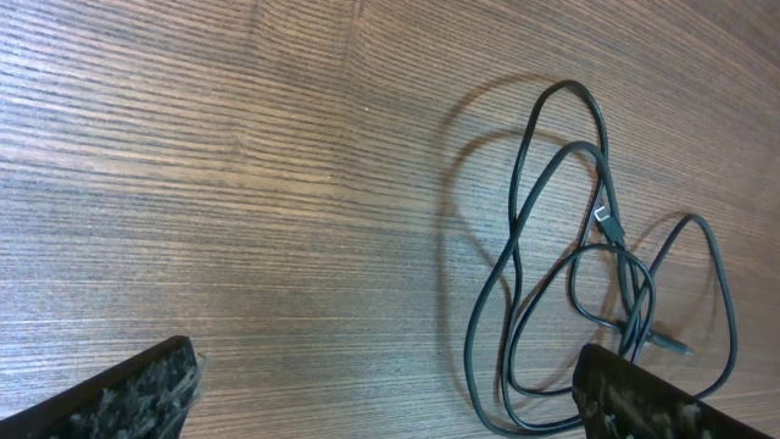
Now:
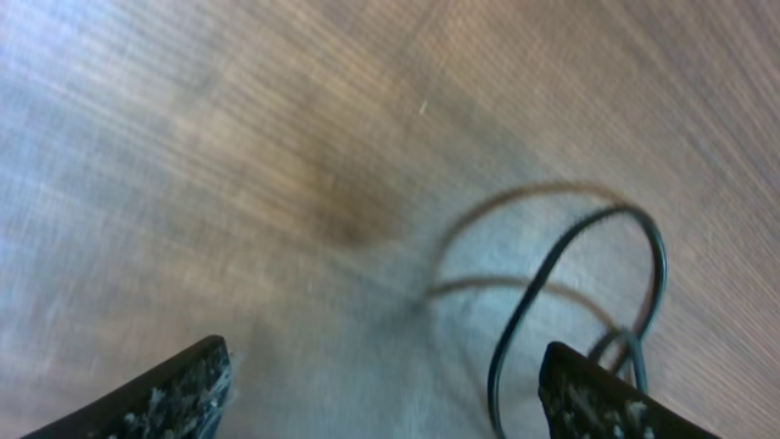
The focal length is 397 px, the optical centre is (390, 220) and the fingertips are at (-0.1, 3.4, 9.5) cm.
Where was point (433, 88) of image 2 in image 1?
[368, 92]
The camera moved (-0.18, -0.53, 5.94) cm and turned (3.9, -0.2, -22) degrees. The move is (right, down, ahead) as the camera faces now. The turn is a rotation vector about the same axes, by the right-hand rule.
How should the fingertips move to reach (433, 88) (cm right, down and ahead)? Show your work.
Match in image 1: (368, 92)
Lens distortion: small
Corrected for the turn = (368, 92) rotated by (-3.9, 0.2, 22) degrees = (413, 122)
Shift in y = 122 - 88 = 34 px
Pixels from centre = 122 - 220 = -98 px
Depth = (focal length · move down - pixels from centre · move ahead) / shift = (397 · (-0.53) - (-98) · 5.94) / 34 = (-210.41 - (-582.12)) / 34 = 371.71 / 34 = 10.9 cm
Right of the camera = (x - centre x) · depth / focal length = (433 - 390) · 10.9 / 397 = 1.2 cm
Down from the camera = (y - centre y) · depth / focal length = (88 - 220) · 10.9 / 397 = -3.6 cm
From the fingertips = (right, down, depth) - fingertips = (1.2, -3.6, 10.9) - (-0.1, 3.4, 9.5) = (1.3, -7.0, 1.4) cm
Between the fingers? no
